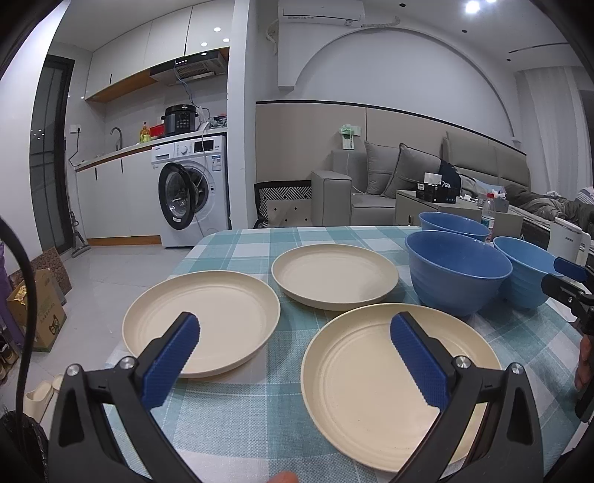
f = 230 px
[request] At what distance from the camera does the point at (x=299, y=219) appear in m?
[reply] about 2.22 m
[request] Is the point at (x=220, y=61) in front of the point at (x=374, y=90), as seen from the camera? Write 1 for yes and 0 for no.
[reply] 1
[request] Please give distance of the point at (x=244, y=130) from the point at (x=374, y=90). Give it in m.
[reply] about 1.40 m
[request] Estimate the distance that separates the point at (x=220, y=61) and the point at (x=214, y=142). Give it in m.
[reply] about 0.91 m
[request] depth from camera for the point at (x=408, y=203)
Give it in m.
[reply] about 1.04 m
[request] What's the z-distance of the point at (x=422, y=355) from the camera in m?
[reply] about 0.07 m
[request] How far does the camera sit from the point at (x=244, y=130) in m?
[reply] about 1.46 m
